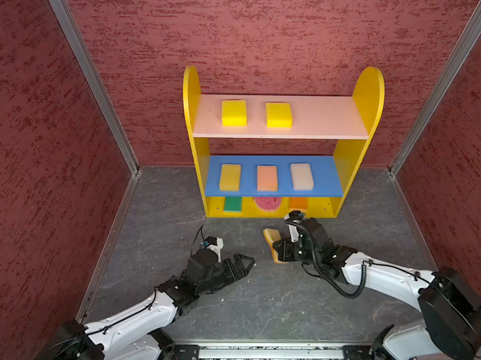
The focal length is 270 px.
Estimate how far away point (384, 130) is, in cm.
112.1
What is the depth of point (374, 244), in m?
1.005
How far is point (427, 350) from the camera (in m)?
0.543
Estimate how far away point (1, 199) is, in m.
0.608
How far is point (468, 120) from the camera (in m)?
0.860
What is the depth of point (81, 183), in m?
0.891
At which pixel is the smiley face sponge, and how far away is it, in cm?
(265, 204), 104.8 cm
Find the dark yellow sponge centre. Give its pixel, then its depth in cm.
(230, 179), 98.0 cm
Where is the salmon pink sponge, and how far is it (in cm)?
(267, 175), 98.3 cm
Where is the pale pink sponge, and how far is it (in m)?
(302, 175), 0.991 m
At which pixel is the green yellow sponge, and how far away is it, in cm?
(232, 204), 107.1 cm
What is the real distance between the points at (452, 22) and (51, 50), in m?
1.178
